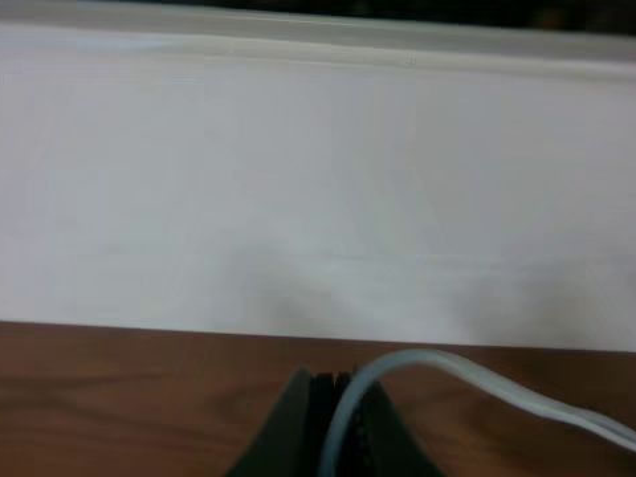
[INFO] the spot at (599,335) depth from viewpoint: 21.8in.
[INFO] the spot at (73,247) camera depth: 19.4in.
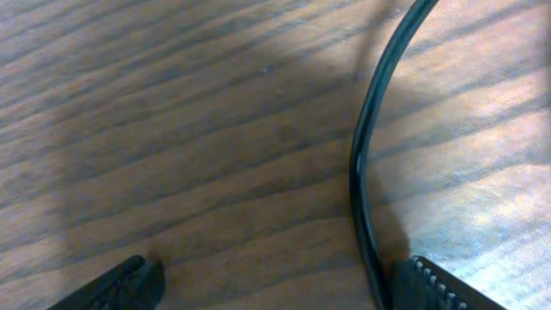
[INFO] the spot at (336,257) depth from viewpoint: 3.8in.
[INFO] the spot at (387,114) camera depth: 3.8in.
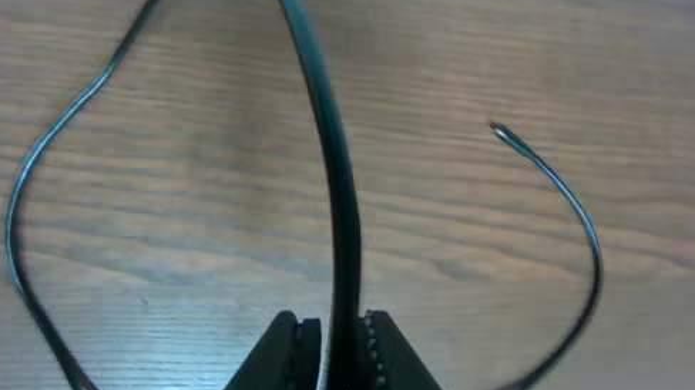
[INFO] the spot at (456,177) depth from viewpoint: 11.7in.
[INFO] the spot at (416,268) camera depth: 11.4in.
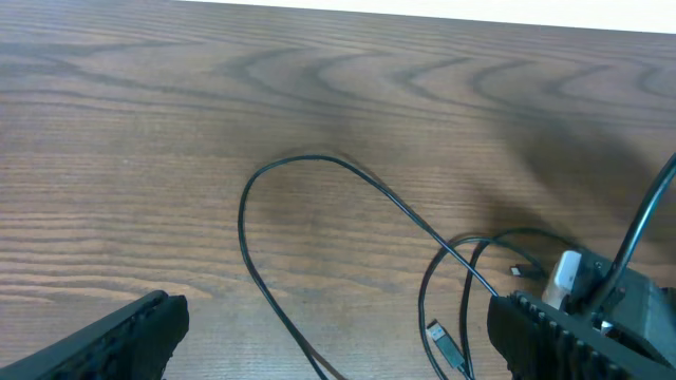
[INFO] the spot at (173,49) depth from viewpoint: 15.6in.
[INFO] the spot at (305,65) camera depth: 16.1in.
